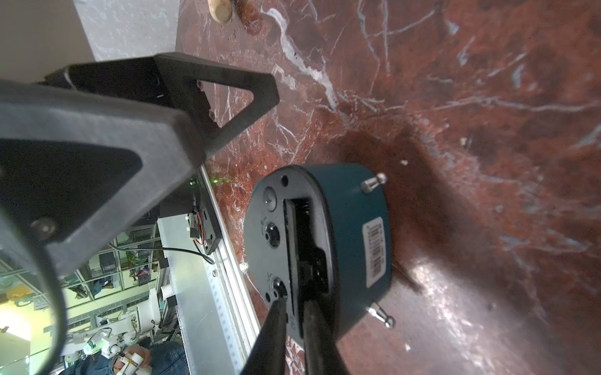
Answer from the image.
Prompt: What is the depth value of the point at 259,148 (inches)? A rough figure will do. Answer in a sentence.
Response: The estimated depth of the point at 259,148 from the camera is 8 in.

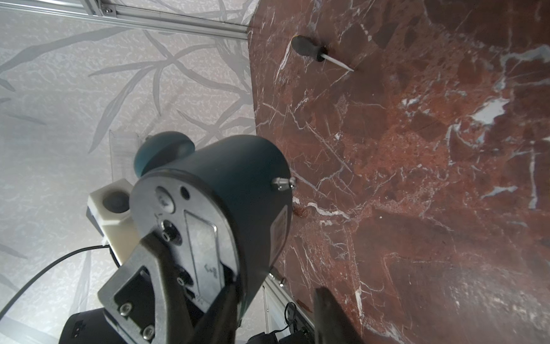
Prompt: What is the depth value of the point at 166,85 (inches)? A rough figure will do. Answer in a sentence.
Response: The estimated depth of the point at 166,85 from the camera is 25 in.

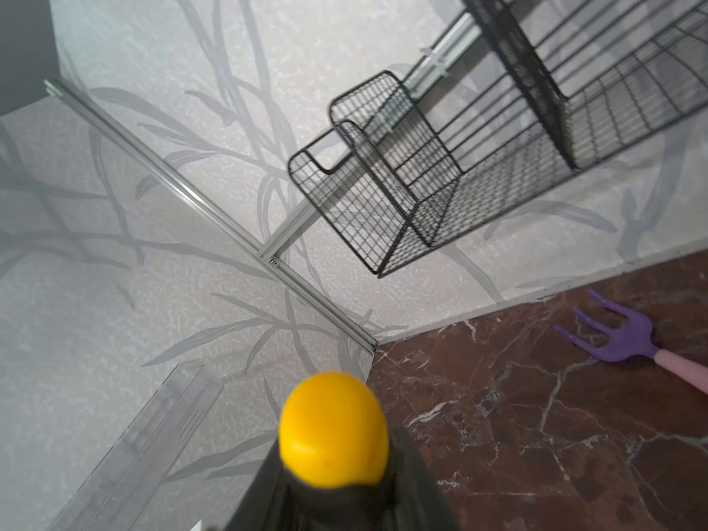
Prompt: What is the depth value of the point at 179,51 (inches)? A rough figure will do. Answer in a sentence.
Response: The estimated depth of the point at 179,51 from the camera is 19 in.

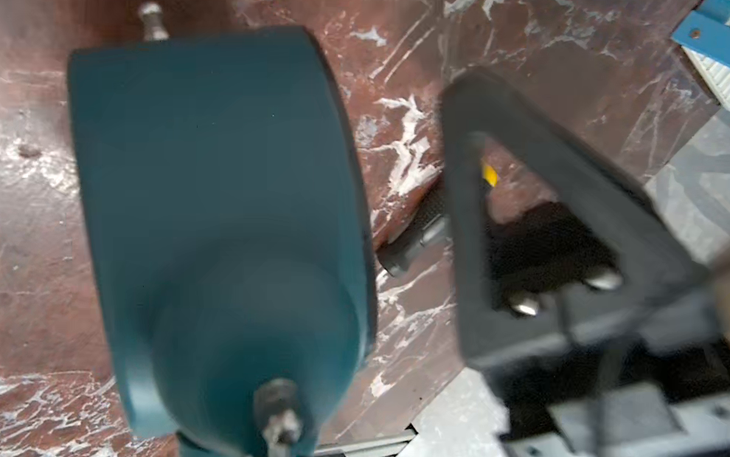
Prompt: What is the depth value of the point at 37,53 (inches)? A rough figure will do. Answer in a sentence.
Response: The estimated depth of the point at 37,53 from the camera is 5 in.

